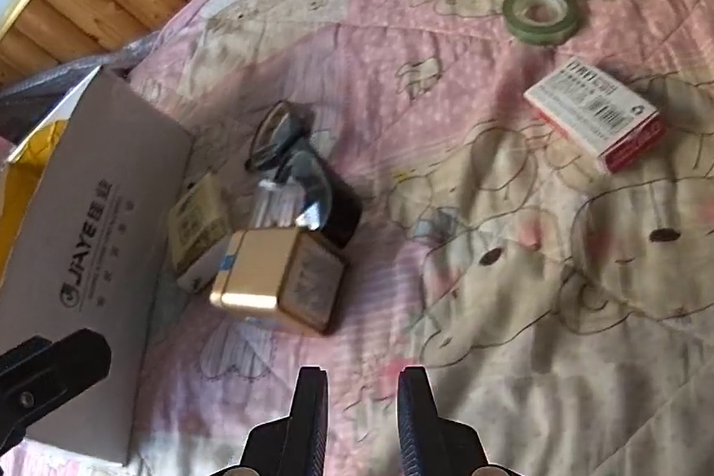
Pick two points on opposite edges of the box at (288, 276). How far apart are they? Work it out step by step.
Actual size ≈ 6.5 cm
Opposite edges: (223, 259), (338, 290)
Size in the image = √((338 − 223)² + (290 − 259)²) = 119 px
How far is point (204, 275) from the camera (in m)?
0.340
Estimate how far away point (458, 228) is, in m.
0.249
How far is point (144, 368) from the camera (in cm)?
35.3
